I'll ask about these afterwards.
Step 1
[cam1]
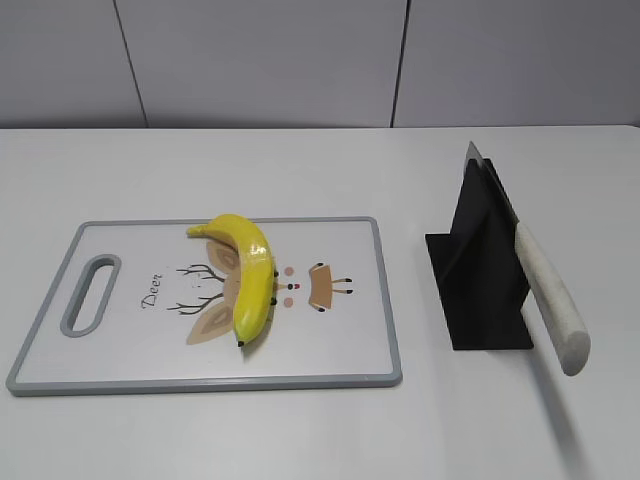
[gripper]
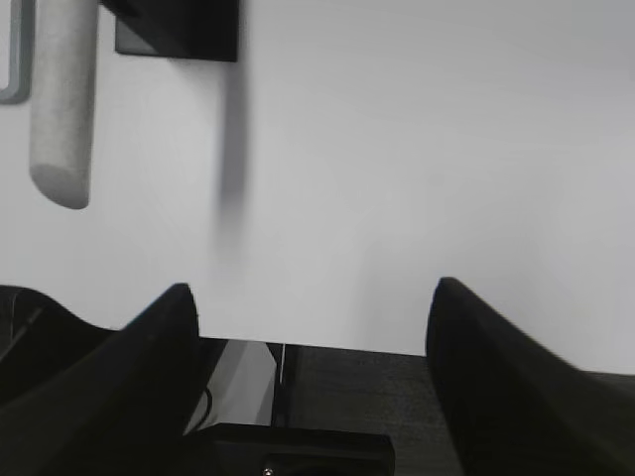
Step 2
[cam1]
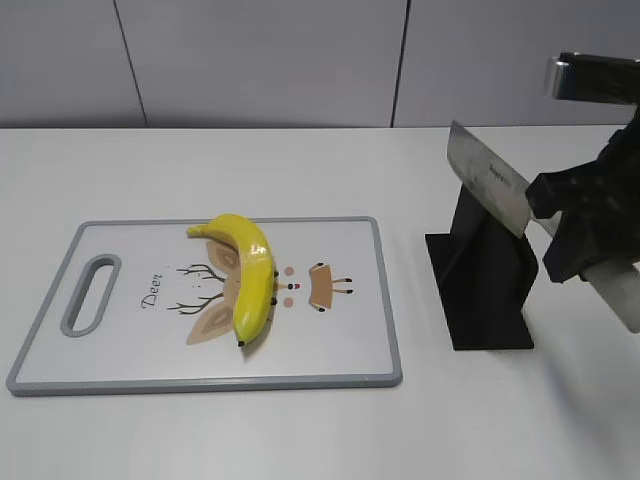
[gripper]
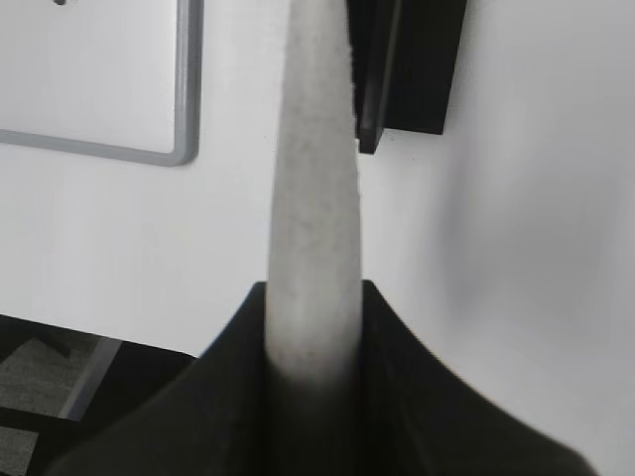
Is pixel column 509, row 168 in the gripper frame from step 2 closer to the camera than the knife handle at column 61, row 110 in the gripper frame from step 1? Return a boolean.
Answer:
False
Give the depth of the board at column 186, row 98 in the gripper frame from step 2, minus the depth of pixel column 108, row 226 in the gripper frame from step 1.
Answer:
-60 millimetres.
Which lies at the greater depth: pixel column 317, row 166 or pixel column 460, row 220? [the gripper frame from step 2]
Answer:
Pixel column 460, row 220.
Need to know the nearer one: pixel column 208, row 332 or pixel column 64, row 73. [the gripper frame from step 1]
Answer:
Pixel column 64, row 73.
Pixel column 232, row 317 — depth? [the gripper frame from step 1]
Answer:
329 millimetres.
